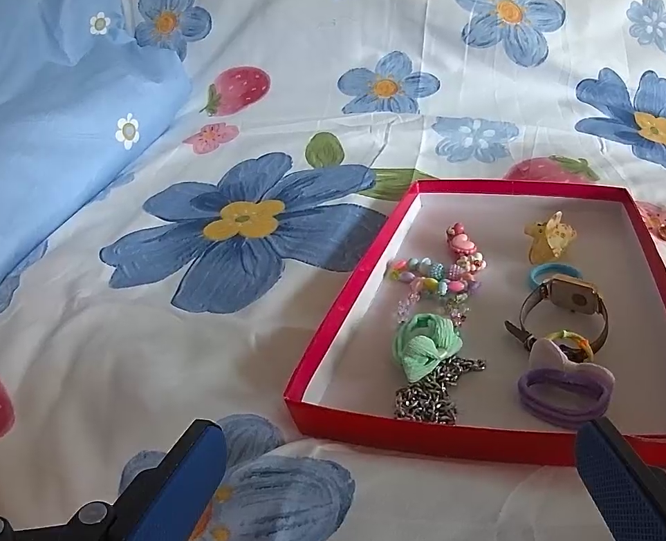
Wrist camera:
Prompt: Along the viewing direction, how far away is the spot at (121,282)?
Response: The camera is 0.351m from the spot at (121,282).

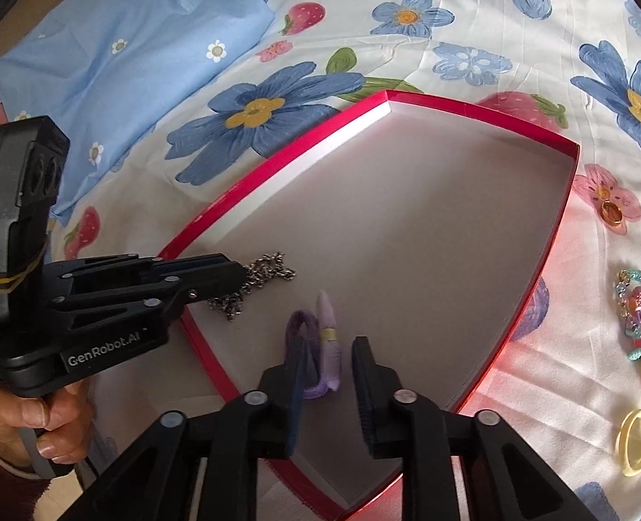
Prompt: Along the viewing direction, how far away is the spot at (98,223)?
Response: The camera is 0.316m from the spot at (98,223).

